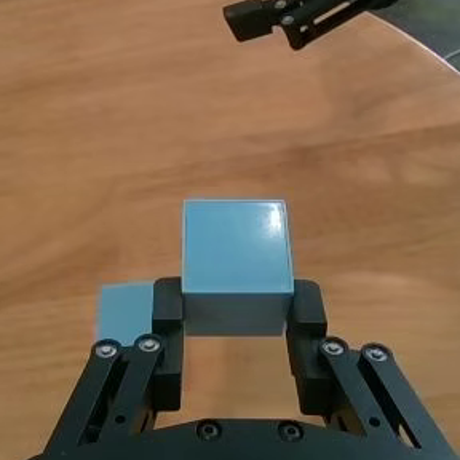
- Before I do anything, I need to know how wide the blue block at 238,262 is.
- about 2.9 centimetres
